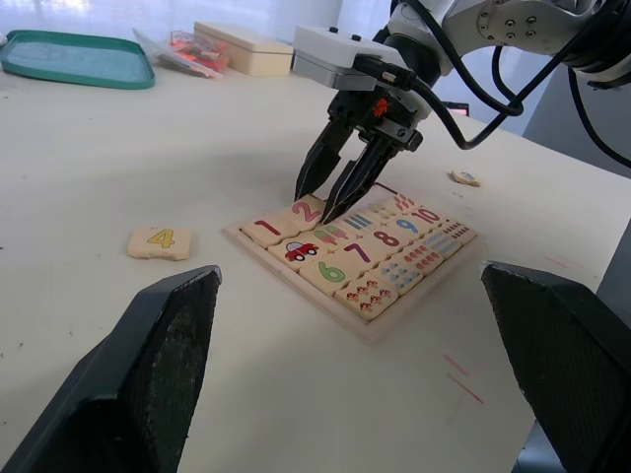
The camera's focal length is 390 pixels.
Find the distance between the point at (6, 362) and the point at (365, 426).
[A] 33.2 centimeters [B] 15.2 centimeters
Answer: [B]
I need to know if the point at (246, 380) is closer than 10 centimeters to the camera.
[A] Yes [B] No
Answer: [B]
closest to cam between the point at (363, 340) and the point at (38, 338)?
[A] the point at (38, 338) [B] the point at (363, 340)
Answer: [A]
